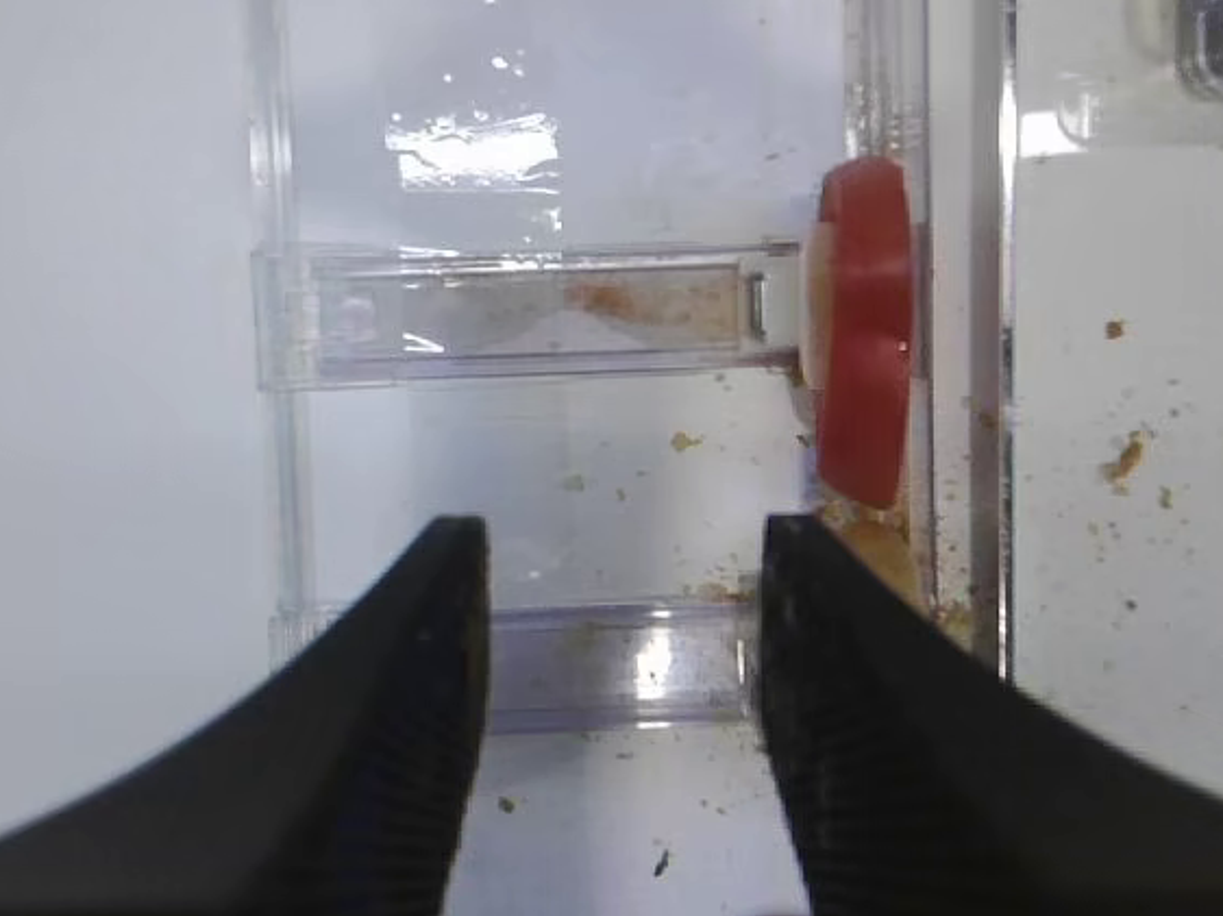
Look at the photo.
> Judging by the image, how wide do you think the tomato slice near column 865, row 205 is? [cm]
2 cm
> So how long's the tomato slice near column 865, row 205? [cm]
8 cm
